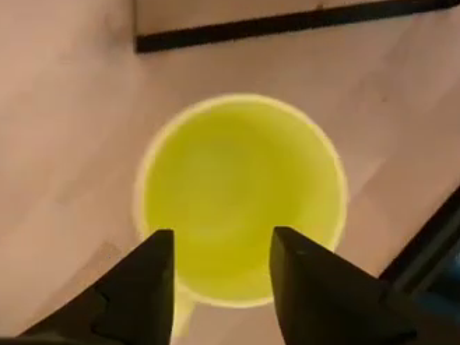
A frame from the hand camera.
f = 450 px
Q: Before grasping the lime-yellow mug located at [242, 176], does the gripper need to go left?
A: no
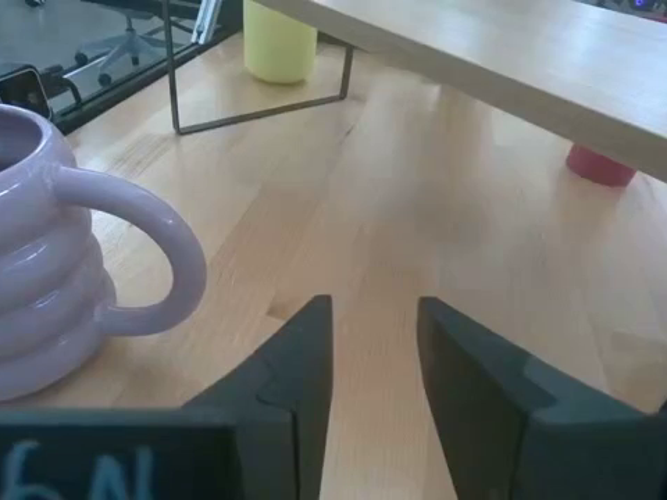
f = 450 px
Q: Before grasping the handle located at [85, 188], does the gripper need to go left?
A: yes
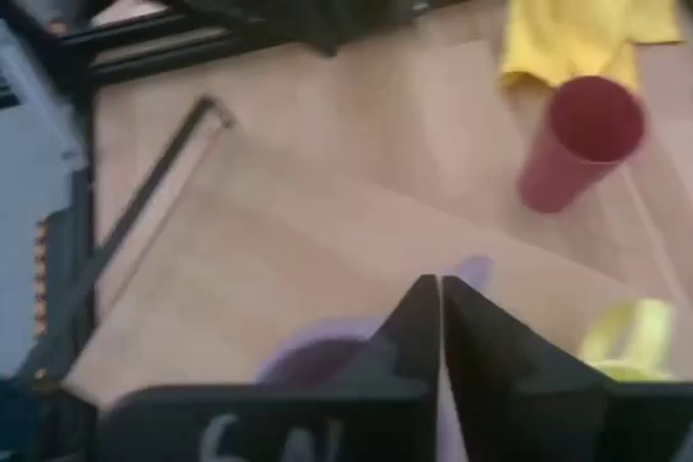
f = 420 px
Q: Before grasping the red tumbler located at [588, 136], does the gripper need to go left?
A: no
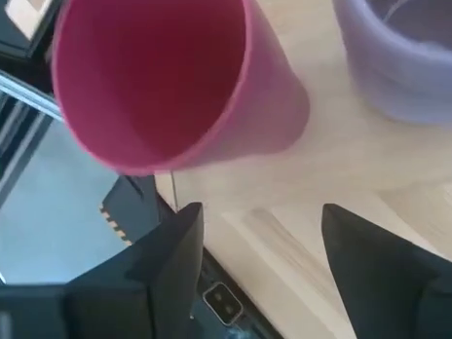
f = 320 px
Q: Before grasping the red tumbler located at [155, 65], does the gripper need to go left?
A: yes
